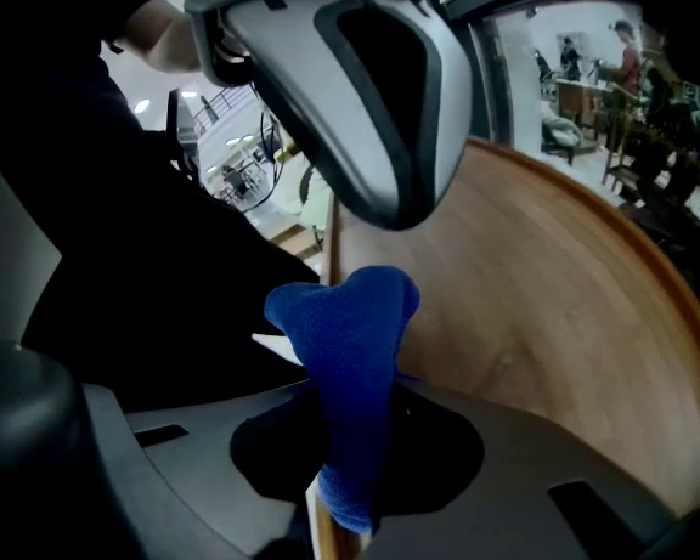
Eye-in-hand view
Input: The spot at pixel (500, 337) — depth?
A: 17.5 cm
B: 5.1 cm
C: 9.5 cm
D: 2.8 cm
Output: C: 9.5 cm
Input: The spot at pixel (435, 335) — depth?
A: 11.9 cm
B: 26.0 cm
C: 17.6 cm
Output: A: 11.9 cm
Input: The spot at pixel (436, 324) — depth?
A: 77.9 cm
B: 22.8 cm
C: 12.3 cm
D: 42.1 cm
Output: C: 12.3 cm
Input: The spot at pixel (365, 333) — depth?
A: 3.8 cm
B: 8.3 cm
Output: B: 8.3 cm
